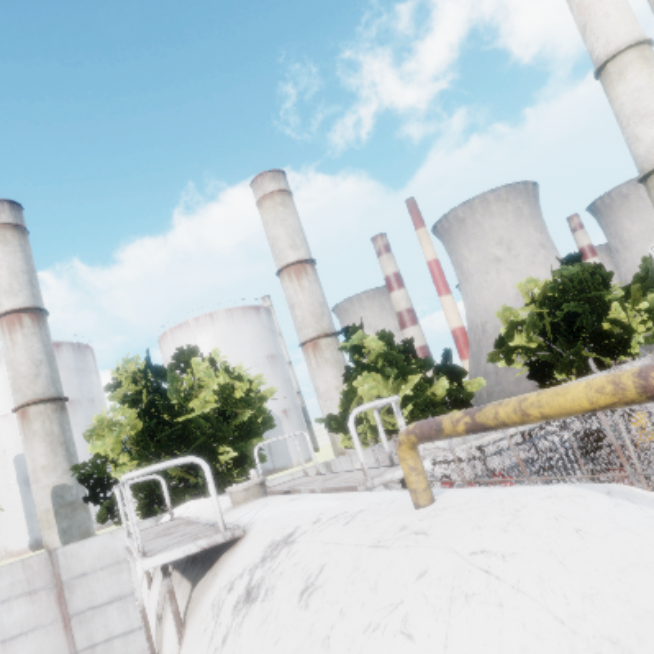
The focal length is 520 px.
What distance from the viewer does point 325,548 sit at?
3246 mm

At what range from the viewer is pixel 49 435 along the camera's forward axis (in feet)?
178

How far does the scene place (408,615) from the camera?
2.12 metres

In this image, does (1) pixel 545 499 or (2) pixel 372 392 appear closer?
(1) pixel 545 499

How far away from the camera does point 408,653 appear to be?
2.01 meters

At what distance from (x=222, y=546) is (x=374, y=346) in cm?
1828

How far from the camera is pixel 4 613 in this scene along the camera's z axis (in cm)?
1309

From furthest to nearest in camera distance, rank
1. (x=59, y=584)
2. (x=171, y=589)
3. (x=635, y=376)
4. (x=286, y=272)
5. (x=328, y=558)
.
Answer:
1. (x=286, y=272)
2. (x=59, y=584)
3. (x=171, y=589)
4. (x=328, y=558)
5. (x=635, y=376)

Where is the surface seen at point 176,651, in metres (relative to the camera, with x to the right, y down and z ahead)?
(-1.45, 3.11, 4.71)

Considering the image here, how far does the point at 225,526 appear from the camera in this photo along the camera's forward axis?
4861 mm

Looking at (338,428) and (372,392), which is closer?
(372,392)

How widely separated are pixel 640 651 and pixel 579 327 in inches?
1127

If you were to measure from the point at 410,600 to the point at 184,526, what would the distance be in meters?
5.15

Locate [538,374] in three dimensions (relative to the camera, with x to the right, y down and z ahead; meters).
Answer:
(10.52, 2.57, 27.69)

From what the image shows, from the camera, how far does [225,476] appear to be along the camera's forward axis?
62.8 feet

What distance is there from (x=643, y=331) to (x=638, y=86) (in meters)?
12.0

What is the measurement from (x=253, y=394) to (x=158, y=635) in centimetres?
1652

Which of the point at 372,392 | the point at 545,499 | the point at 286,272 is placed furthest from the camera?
the point at 286,272

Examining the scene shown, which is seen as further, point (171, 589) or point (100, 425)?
point (100, 425)

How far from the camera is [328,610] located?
8.47ft

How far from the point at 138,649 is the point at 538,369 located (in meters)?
22.0

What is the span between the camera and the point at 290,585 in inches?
124

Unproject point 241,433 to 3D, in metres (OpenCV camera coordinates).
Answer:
(-3.44, 4.25, 20.06)
